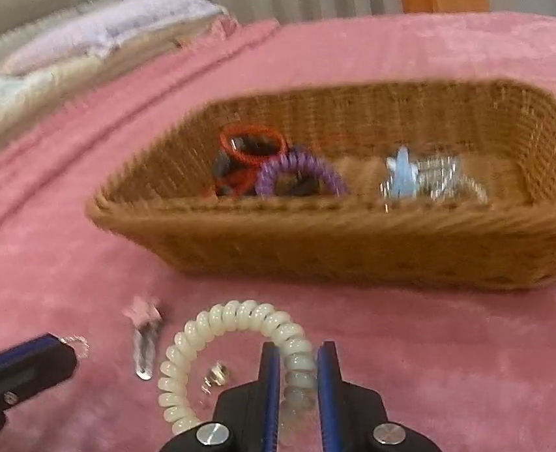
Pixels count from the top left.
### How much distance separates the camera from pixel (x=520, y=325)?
That's 15.7 cm.

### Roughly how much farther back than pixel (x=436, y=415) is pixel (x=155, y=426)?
I'd say 2.4 cm.

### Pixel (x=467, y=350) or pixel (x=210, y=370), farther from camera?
I think pixel (x=210, y=370).

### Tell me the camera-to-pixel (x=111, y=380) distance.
Roughly 18.6 cm from the viewpoint.

